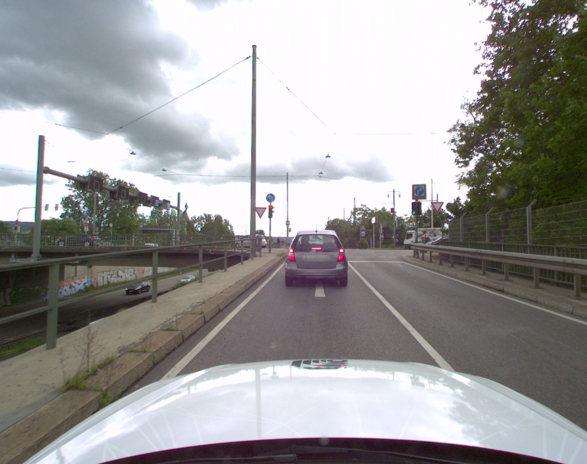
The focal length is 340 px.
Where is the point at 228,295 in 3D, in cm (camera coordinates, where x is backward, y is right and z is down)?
(-714, -131, 128)

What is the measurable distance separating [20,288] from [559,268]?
51048 mm

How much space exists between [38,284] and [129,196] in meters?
19.0

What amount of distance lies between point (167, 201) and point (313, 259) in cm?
3938

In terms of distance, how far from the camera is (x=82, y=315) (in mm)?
35374

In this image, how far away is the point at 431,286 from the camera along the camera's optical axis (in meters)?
9.22

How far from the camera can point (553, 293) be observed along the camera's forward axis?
710cm

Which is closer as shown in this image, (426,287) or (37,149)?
(426,287)

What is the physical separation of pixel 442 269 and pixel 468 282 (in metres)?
2.63

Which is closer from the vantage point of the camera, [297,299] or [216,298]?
[216,298]

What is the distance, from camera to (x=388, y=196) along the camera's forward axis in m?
35.9

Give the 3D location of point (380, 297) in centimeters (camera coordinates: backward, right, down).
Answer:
(-769, 198, 147)

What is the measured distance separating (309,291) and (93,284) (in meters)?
57.2

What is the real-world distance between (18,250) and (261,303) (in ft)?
83.8

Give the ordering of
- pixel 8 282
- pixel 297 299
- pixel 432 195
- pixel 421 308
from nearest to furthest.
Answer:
1. pixel 421 308
2. pixel 297 299
3. pixel 8 282
4. pixel 432 195

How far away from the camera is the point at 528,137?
10506mm

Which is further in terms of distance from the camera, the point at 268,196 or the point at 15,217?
the point at 15,217

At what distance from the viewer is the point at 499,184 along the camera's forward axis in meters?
15.8

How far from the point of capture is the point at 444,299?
7434mm

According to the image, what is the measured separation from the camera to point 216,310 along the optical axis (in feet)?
20.8

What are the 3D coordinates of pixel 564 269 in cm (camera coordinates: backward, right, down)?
(-690, 572, 79)

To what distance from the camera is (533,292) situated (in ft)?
24.0

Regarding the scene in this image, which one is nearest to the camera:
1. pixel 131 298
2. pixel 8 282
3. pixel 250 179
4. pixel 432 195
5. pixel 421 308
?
pixel 421 308
